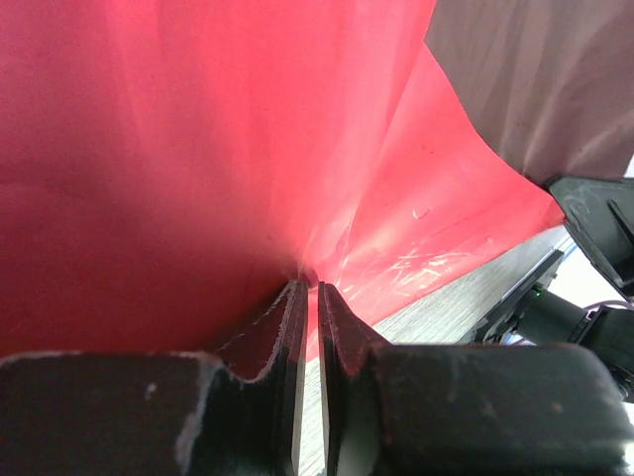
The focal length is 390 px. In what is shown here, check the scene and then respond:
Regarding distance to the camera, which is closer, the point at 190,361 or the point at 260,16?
the point at 190,361

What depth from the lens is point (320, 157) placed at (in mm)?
129

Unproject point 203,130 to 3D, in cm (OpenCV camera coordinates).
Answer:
(-2.9, -2.7, 9.7)

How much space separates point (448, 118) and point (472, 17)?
38 millimetres

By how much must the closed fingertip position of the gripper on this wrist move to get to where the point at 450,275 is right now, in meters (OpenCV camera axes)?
(0.076, 0.001, 0.064)

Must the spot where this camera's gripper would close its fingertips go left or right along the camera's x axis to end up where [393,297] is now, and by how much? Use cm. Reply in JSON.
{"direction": "right", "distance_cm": 4.2}

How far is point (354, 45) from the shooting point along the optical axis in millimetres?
116

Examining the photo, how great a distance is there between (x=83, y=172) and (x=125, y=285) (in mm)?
33

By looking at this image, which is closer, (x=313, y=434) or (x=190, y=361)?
(x=190, y=361)

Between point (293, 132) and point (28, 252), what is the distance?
0.07 metres

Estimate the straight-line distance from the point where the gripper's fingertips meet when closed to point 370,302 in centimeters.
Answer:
5.0

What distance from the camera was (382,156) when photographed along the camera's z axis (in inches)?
5.97

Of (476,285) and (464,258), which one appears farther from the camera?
(476,285)

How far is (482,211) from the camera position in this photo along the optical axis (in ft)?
0.68

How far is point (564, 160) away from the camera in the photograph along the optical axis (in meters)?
0.25

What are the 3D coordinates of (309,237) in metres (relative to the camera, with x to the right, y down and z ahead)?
(-0.003, -0.001, 0.144)

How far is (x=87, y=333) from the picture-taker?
0.328 feet

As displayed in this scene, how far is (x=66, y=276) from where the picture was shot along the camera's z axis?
3.52 inches

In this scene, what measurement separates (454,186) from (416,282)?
5.1 cm

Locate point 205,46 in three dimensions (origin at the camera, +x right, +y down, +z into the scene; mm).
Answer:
(-26, -44, 88)

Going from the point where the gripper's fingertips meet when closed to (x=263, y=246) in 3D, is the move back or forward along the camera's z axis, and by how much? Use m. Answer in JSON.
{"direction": "back", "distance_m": 0.019}

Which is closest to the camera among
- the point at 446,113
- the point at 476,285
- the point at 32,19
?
the point at 32,19

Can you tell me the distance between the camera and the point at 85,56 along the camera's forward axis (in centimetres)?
7.3

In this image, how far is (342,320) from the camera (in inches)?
3.91

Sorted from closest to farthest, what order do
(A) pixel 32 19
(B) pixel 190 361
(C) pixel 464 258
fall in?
(B) pixel 190 361 < (A) pixel 32 19 < (C) pixel 464 258

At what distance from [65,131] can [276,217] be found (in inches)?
2.56

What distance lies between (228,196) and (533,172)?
21.1 centimetres
